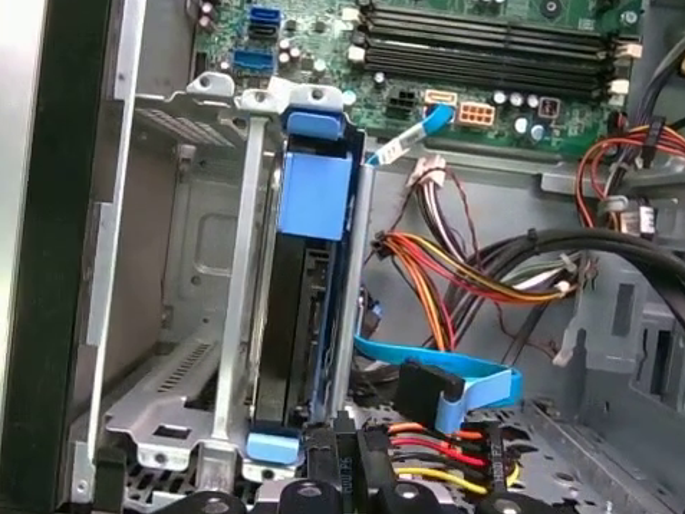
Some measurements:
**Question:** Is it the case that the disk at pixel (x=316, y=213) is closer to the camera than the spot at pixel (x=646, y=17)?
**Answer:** Yes

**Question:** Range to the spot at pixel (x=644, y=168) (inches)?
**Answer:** 11.8 inches

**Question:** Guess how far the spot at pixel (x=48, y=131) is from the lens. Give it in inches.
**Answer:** 6.4 inches

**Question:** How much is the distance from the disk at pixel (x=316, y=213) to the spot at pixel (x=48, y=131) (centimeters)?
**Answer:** 8.5 centimeters

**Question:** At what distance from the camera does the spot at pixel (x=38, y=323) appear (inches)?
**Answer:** 6.5 inches

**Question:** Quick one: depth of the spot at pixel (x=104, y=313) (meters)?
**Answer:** 0.173 meters

